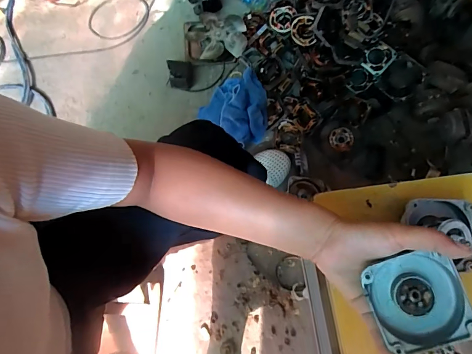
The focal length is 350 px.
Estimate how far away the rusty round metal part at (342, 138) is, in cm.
92.8
